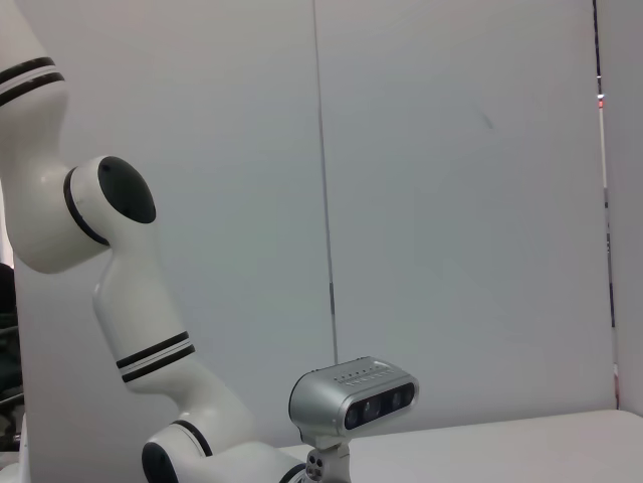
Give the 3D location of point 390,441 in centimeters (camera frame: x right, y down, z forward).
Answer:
(8.7, 27.7, 85.6)

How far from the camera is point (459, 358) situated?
900 mm

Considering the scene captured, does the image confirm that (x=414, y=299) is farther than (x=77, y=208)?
Yes

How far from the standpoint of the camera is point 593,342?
91.6 cm

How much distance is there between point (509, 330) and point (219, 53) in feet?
1.88

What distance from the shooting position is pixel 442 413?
2.964 feet

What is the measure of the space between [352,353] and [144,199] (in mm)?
465

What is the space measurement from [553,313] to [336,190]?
0.37 metres

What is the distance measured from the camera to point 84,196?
47.3cm

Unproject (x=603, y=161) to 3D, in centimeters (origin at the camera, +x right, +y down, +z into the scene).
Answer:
(39.8, -11.8, 89.0)

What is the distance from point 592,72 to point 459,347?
1.434 feet

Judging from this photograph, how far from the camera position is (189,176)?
843 millimetres

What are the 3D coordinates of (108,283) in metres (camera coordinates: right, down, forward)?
(-0.178, 0.033, 0.495)

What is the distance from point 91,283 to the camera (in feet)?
2.71

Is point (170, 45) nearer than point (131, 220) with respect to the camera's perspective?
No

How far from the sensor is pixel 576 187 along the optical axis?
0.89 metres

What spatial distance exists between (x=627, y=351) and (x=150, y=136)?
74.8 cm

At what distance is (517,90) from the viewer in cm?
87.1

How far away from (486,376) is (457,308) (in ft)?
0.37

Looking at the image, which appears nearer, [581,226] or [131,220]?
[131,220]

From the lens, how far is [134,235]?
1.624 ft
